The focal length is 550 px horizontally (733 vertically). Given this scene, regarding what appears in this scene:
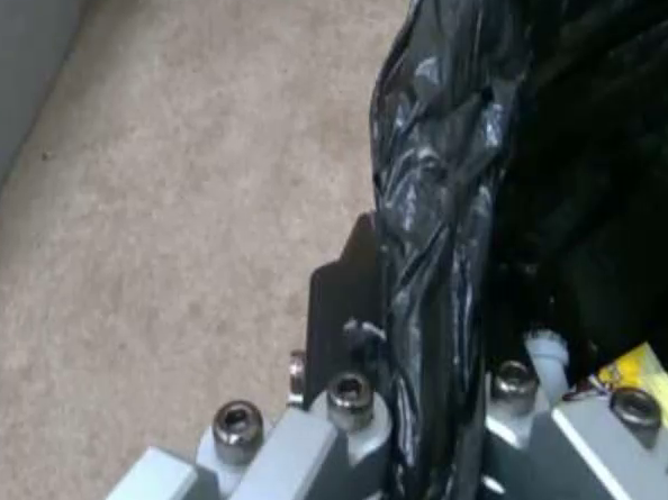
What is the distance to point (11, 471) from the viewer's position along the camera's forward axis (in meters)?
0.414

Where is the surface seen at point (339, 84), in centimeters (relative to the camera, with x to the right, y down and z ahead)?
(0.5, -15.2, 67.5)

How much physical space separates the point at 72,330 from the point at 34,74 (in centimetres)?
30.2

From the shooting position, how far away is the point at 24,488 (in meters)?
0.406

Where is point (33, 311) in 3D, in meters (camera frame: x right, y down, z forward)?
(-0.284, 0.044, 0.504)

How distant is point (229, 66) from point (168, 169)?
0.159m

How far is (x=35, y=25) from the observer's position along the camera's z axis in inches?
25.32

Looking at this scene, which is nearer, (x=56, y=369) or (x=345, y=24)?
(x=56, y=369)

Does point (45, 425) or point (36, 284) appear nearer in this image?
point (45, 425)

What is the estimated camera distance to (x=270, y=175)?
58.9 centimetres

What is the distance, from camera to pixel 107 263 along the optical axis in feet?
1.752

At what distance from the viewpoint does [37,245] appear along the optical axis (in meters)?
0.553

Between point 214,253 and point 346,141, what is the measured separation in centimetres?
18.1

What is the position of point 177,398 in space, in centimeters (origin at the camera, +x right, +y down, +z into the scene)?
(-13.0, 9.2, 44.7)

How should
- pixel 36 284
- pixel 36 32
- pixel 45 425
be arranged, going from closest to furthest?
pixel 45 425, pixel 36 284, pixel 36 32

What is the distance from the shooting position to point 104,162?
61.8 centimetres

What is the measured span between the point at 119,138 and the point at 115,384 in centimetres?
26.9

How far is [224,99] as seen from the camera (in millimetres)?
670

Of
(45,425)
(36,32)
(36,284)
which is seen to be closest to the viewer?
(45,425)

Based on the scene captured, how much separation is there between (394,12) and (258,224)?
34.7 cm

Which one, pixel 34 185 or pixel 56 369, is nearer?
pixel 56 369

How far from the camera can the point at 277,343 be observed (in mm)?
476

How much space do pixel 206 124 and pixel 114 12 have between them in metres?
0.273
